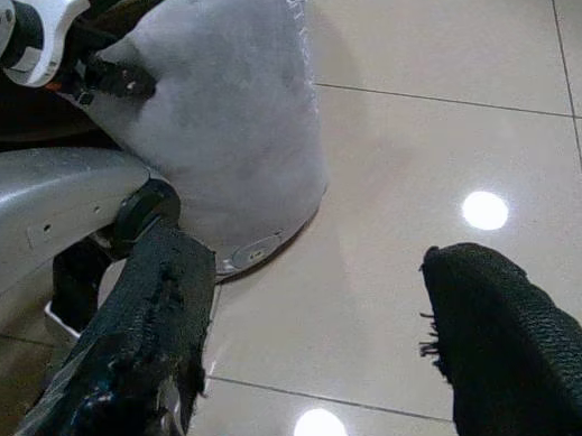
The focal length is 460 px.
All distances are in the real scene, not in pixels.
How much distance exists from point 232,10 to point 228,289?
0.391 meters

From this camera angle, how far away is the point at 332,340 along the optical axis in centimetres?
64.8

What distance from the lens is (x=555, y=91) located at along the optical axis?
0.849 metres

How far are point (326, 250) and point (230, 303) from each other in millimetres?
166

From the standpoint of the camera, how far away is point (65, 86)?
1.200ft

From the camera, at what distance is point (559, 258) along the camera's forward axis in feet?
2.303

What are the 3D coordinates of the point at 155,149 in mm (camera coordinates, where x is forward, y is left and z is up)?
(471, 141, 71)

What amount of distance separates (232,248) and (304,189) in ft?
0.439

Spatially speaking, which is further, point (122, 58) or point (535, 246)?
point (535, 246)

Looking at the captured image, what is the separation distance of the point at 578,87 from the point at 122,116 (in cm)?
82.1

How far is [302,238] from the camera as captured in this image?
28.12 inches

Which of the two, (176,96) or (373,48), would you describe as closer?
(176,96)

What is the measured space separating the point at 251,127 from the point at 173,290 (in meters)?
0.448

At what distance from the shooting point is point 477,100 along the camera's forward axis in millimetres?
840

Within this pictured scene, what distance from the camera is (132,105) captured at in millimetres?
437

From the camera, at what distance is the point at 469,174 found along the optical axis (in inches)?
30.39

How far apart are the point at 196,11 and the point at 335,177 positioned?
1.340ft

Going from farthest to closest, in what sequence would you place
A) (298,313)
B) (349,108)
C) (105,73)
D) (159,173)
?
(349,108), (298,313), (159,173), (105,73)

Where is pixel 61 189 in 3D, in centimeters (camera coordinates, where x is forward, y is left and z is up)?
(35.1, 17.8, 2.2)

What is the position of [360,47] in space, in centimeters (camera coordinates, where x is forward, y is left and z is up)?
(89.2, -13.5, 33.3)

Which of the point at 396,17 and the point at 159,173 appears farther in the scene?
the point at 396,17

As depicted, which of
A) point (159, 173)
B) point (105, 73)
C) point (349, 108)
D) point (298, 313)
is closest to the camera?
point (105, 73)

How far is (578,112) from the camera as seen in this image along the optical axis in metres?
0.830
